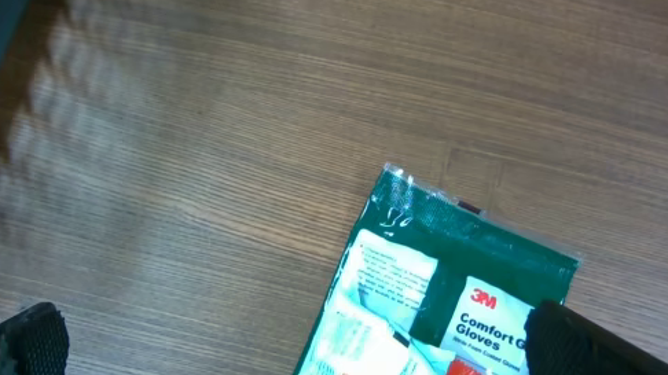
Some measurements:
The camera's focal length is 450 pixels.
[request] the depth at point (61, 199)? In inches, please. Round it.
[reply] 11 in.
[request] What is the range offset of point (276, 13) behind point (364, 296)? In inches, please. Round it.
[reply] 2 in.
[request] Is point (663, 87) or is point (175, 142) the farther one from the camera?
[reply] Point (663, 87).
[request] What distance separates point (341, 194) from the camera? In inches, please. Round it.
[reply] 12 in.
